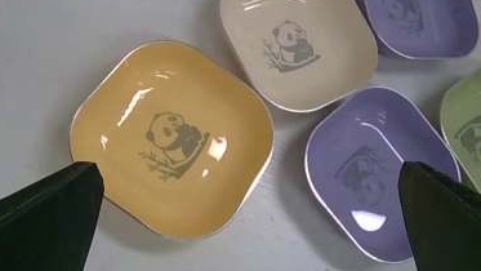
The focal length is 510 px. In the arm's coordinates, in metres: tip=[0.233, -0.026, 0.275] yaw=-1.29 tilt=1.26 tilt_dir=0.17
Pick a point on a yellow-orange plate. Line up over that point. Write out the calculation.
Yellow-orange plate: pixel (177, 134)
Spot straight below the gripper: (142, 252)
Gap right in the picture ~ 0.020 m
Gap up in the picture ~ 0.093 m
Picture right, in the arm's axes = (cos(yaw), sin(yaw)) = (cos(-1.29), sin(-1.29)) = (0.277, -0.961)
Picture up, in the arm's axes = (-sin(yaw), cos(yaw)) = (0.961, 0.277)
Move = gap right * picture right + gap up * picture up = 0.020 * (0.277, -0.961) + 0.093 * (0.961, 0.277) = (0.095, 0.007) m
New position = tip + move = (0.233, -0.026) + (0.095, 0.007) = (0.328, -0.019) m
Distance to move = sqrt(0.095**2 + 0.007**2) = 0.095 m
Already lined up (within 0.02 m)? 0.095 >= 0.02, so no
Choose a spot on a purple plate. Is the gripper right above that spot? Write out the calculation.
Purple plate: pixel (360, 147)
Spot straight below the gripper: (142, 252)
Gap right in the picture ~ 0.192 m
Gap up in the picture ~ 0.101 m
Picture right, in the arm's axes = (cos(yaw), sin(yaw)) = (cos(-1.29), sin(-1.29)) = (0.277, -0.961)
Picture up, in the arm's axes = (-sin(yaw), cos(yaw)) = (0.961, 0.277)
Move = gap right * picture right + gap up * picture up = 0.192 * (0.277, -0.961) + 0.101 * (0.961, 0.277) = (0.150, -0.157) m
New position = tip + move = (0.233, -0.026) + (0.150, -0.157) = (0.383, -0.183) m
Distance to move = sqrt(0.150**2 + (-0.157)**2) = 0.217 m
Lined up (within 0.02 m)? 0.217 >= 0.02, so no
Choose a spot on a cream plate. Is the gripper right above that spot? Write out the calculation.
Cream plate: pixel (299, 35)
Spot straight below the gripper: (142, 252)
Gap right in the picture ~ 0.132 m
Gap up in the picture ~ 0.209 m
Picture right, in the arm's axes = (cos(yaw), sin(yaw)) = (cos(-1.29), sin(-1.29)) = (0.277, -0.961)
Picture up, in the arm's axes = (-sin(yaw), cos(yaw)) = (0.961, 0.277)
Move = gap right * picture right + gap up * picture up = 0.132 * (0.277, -0.961) + 0.209 * (0.961, 0.277) = (0.237, -0.069) m
New position = tip + move = (0.233, -0.026) + (0.237, -0.069) = (0.470, -0.095) m
Distance to move = sqrt(0.237**2 + (-0.069)**2) = 0.247 m
Lined up (within 0.02 m)? 0.247 >= 0.02, so no
